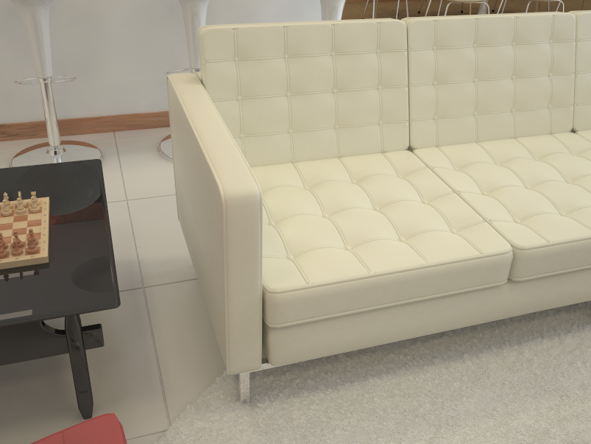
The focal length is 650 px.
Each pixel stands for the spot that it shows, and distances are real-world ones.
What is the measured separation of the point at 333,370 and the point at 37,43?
206cm

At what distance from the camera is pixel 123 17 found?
3437mm

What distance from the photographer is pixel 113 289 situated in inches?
69.6

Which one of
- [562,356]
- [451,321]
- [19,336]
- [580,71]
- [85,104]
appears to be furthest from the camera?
[85,104]

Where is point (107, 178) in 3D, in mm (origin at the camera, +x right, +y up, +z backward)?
(-924, 215, -3226)

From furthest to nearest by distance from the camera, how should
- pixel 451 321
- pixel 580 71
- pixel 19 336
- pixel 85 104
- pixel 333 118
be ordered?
pixel 85 104 > pixel 580 71 > pixel 333 118 > pixel 451 321 > pixel 19 336

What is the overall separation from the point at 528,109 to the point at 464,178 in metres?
0.56

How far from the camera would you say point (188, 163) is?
2.06m

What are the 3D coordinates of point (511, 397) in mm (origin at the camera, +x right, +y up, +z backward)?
(668, -541, -2022)

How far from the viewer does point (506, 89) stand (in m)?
2.60

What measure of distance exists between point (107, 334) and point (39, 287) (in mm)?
523

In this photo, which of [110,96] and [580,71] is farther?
[110,96]

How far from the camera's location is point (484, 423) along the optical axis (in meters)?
1.93

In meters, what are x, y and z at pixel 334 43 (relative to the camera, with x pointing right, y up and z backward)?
(0.14, 0.65, -2.35)

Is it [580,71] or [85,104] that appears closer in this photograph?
[580,71]

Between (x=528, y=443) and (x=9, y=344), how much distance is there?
56.8 inches

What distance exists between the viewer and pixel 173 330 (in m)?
2.27

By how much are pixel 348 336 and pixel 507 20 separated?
1.47 meters

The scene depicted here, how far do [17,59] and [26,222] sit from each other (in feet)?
5.69

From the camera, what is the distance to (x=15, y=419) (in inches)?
75.8

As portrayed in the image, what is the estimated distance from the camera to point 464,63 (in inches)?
99.1

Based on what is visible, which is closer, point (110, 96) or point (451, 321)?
point (451, 321)

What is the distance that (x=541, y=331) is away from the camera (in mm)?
2292
